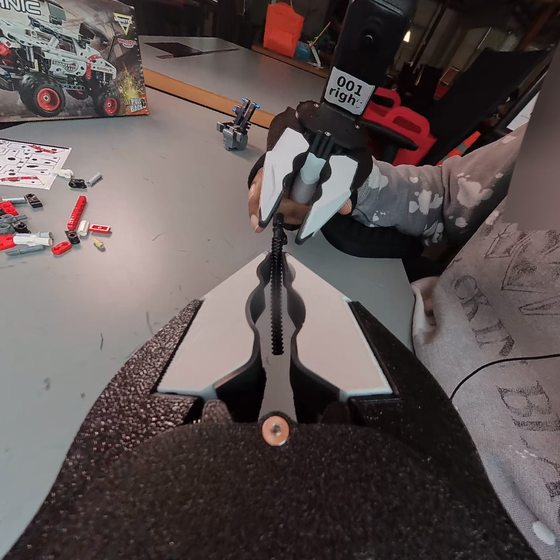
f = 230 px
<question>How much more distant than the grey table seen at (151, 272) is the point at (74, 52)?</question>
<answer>104 mm</answer>
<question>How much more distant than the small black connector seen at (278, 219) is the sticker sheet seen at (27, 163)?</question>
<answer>128 mm</answer>
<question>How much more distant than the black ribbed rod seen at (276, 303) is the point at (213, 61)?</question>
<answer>680 mm</answer>
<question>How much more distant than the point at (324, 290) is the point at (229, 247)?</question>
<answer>176 mm</answer>
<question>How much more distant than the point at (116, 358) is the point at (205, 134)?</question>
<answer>304 mm</answer>
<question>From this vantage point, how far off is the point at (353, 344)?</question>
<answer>78 mm</answer>
